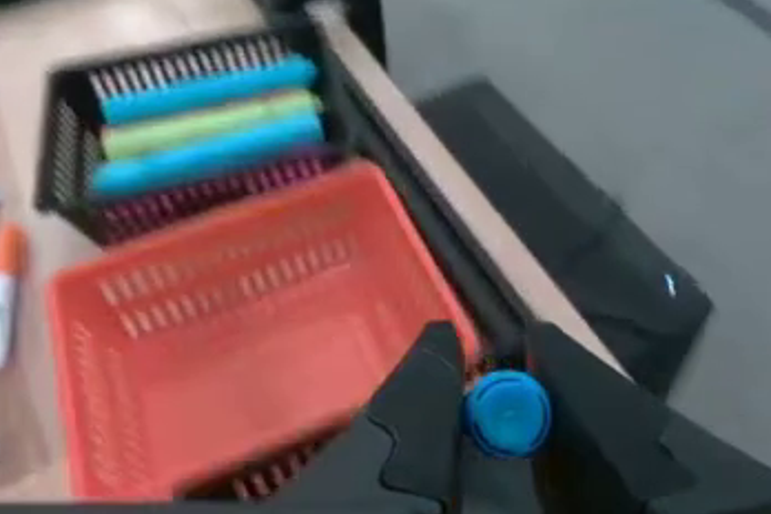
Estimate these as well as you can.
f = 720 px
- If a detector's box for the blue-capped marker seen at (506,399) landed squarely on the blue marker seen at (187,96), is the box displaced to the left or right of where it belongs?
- left
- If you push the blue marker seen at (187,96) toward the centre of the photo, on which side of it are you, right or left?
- left
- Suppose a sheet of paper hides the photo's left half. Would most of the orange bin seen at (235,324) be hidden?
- yes
